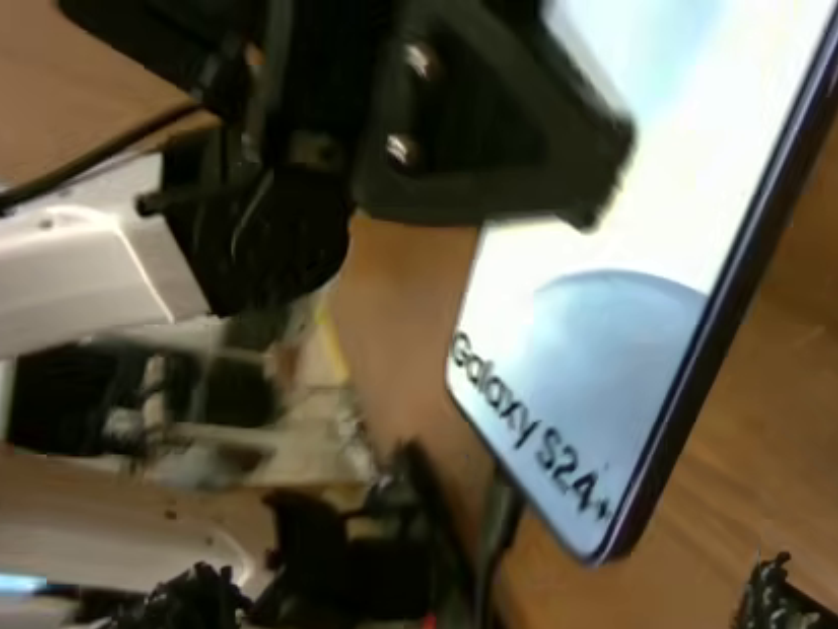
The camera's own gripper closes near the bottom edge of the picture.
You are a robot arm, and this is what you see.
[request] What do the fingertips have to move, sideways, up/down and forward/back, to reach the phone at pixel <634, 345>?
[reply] Head 0.9 inches to the right, 1.0 inches up and 1.3 inches forward.
